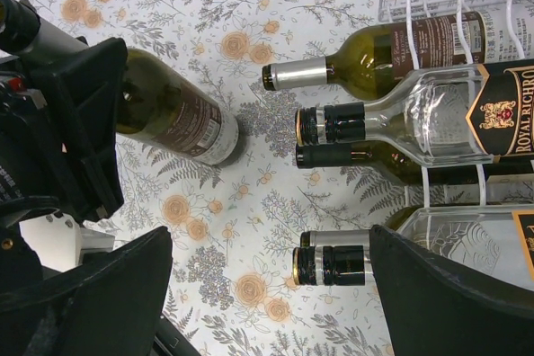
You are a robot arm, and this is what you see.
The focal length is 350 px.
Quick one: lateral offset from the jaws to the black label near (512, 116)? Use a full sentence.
The side offset from the fingertips to the black label near (512, 116) works out to 151 millimetres right.
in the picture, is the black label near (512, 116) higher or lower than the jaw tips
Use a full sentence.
The black label near (512, 116) is higher in the picture.
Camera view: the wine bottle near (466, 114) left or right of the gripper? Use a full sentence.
With respect to the fingers, the wine bottle near (466, 114) is located on the right.
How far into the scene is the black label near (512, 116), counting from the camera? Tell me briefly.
The depth of the black label near (512, 116) is 217 millimetres.
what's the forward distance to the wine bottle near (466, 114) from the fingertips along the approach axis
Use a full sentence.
The approach-axis offset between the TCP and the wine bottle near (466, 114) is 97 millimetres.
